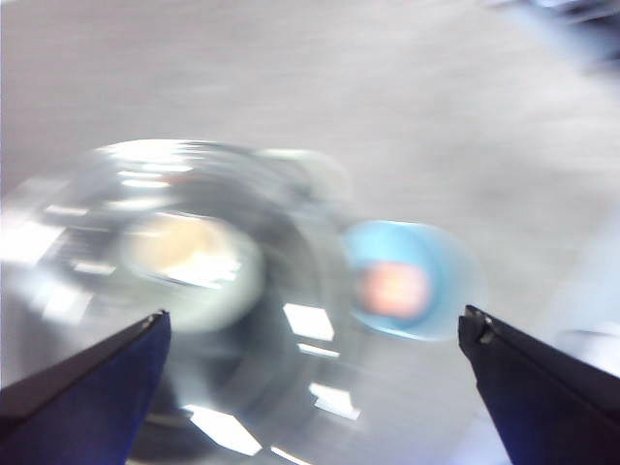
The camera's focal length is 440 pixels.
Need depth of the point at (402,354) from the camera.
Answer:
Depth: 98 mm.
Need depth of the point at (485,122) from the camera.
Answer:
Depth: 644 mm.
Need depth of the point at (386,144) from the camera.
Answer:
Depth: 578 mm.
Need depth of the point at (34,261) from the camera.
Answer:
Depth: 282 mm.
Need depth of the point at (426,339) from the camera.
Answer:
Depth: 450 mm.
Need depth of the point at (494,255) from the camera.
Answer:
Depth: 524 mm.
